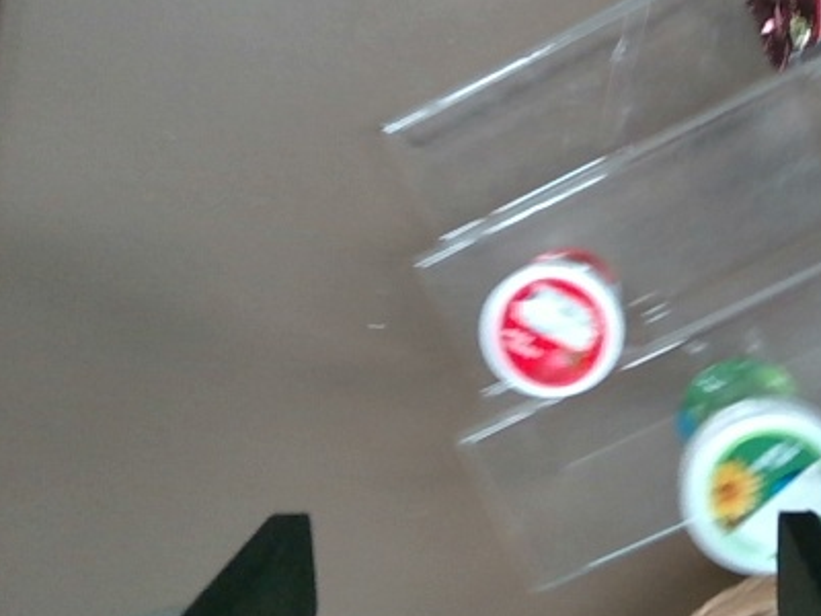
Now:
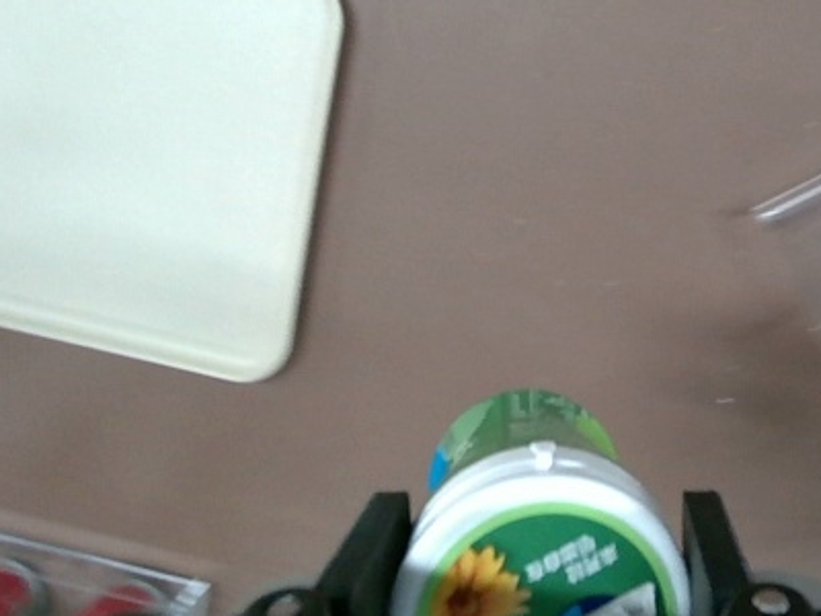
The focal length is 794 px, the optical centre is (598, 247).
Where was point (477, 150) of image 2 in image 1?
[124, 61]
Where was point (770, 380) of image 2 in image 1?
[420, 304]
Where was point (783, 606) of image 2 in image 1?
on the gripper
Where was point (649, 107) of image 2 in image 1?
[291, 20]
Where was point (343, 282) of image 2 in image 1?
out of view
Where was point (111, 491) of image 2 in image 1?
out of view
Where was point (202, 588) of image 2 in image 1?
out of view
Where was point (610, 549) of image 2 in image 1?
out of view
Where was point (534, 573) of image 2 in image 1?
out of view
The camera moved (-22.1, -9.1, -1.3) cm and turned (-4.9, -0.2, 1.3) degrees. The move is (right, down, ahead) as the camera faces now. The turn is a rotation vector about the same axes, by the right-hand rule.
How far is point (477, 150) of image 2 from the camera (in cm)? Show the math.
In image 1: (124, 61)
Lens distortion: small
Corrected for the turn = (124, 61) rotated by (4.9, 0.2, -1.3) degrees = (112, -1)
Disparity in x = 112 - 477 = -365 px
Pixels from centre = 112 - 598 = -486 px
Depth = (focal length × move right - pixels from centre × move ahead) / disparity = (794 × (-22.1) - (-486) × (-1.3)) / (-365) = (-17547.4 - 631.8) / (-365) = -18179.2 / (-365) = 49.8 cm
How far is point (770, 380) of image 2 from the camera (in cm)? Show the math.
In image 1: (420, 304)
Lens distortion: small
Corrected for the turn = (420, 304) rotated by (4.9, 0.2, -1.3) degrees = (424, 240)
Disparity in x = 424 - 770 = -346 px
Pixels from centre = 424 - 598 = -174 px
Depth = (focal length × move right - pixels from centre × move ahead) / disparity = (794 × (-22.1) - (-174) × (-1.3)) / (-346) = (-17547.4 - 226.2) / (-346) = -17773.6 / (-346) = 51.4 cm
